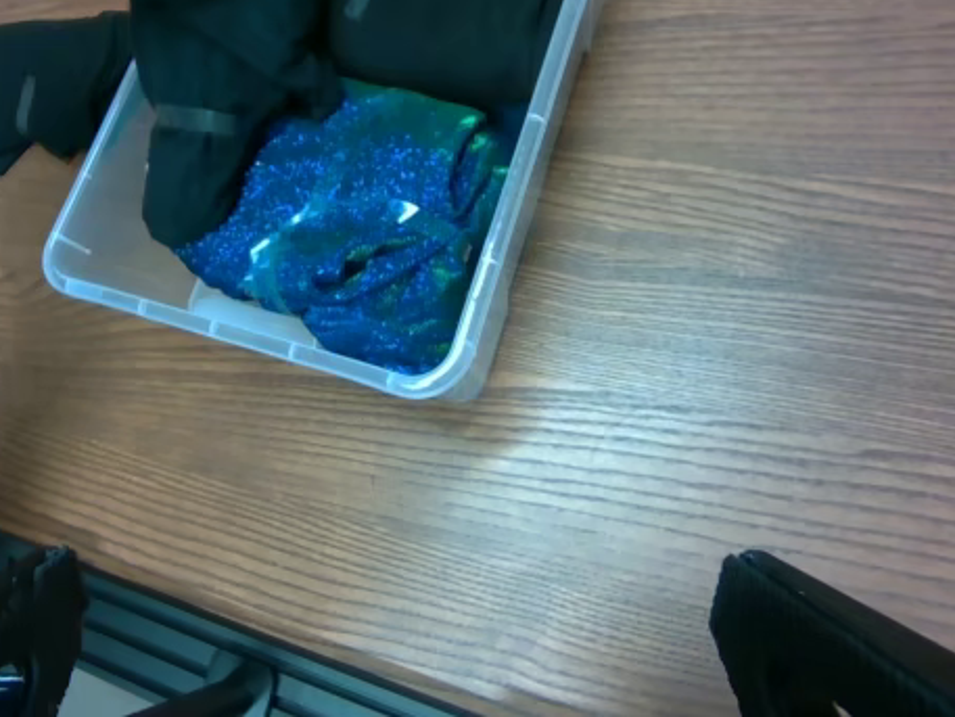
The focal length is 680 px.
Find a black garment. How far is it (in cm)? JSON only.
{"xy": [38, 70], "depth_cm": 61.9}
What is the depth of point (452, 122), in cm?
40.8
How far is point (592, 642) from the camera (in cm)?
38.9
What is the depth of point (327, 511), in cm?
45.7
